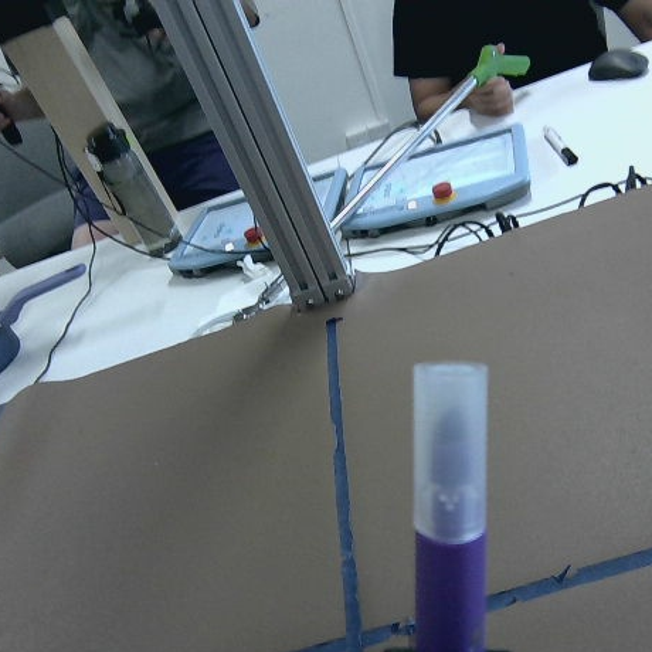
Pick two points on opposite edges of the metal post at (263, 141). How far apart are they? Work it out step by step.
Actual span ≈ 6.2 cm
Edge pixels: (228, 158), (290, 130)
Apparent span = √((290 − 228)² + (158 − 130)²) = 68 px
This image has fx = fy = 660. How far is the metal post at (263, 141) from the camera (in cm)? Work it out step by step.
Distance from the camera = focal length × actual span ÷ apparent span = 660 × 6.2 ÷ 68 = 60.2 cm
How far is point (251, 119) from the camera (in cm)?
57.2
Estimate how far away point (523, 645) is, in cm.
36.1
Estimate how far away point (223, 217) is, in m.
1.192
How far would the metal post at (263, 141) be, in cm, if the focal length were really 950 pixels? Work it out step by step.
Distance from the camera = focal length × actual span ÷ apparent span = 950 × 6.2 ÷ 68 = 86.6 cm
